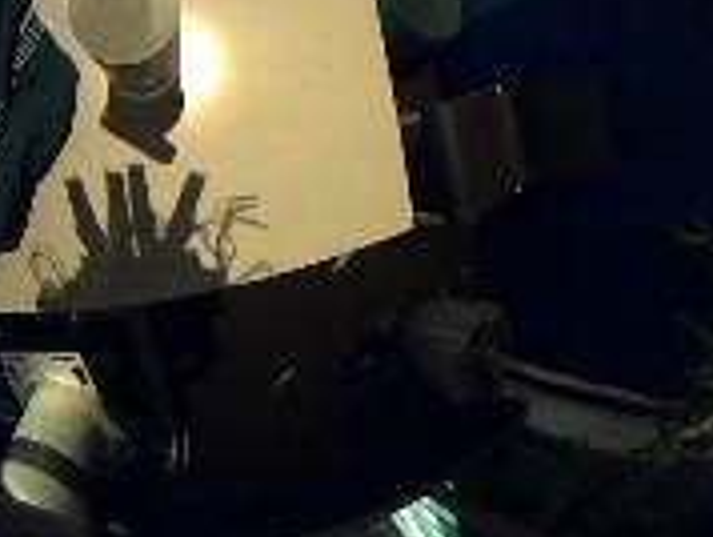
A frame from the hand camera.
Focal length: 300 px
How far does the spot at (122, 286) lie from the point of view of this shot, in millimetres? 281mm
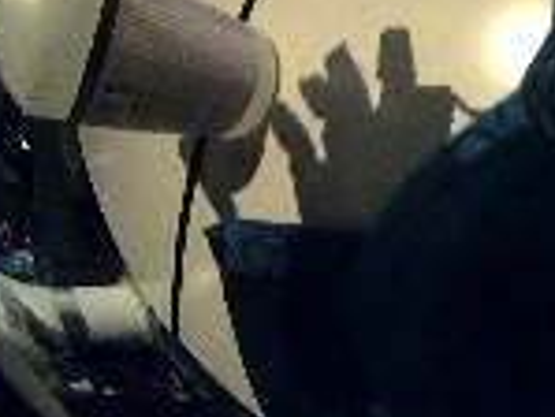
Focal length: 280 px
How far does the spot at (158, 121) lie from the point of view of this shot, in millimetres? 151mm
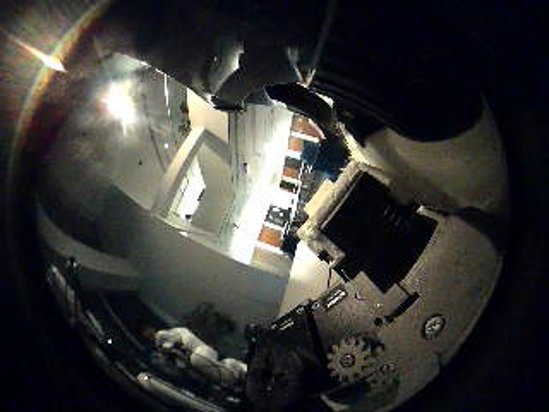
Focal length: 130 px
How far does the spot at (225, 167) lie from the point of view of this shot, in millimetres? 3901mm
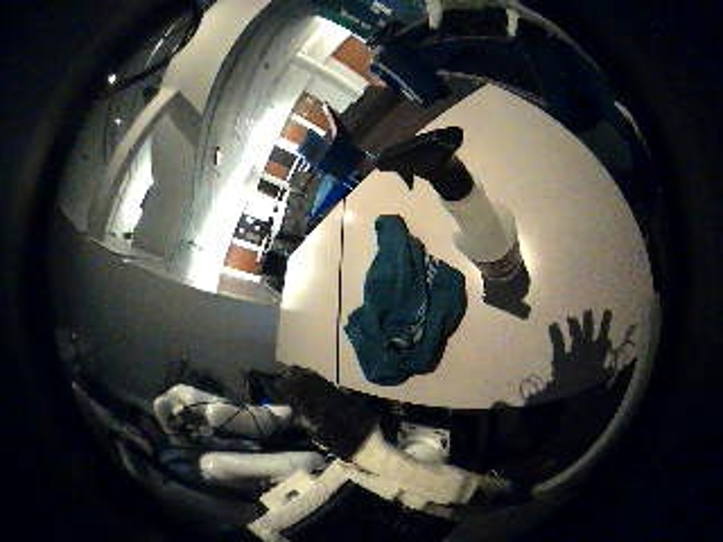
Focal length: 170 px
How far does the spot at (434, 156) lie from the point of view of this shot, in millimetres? 96mm
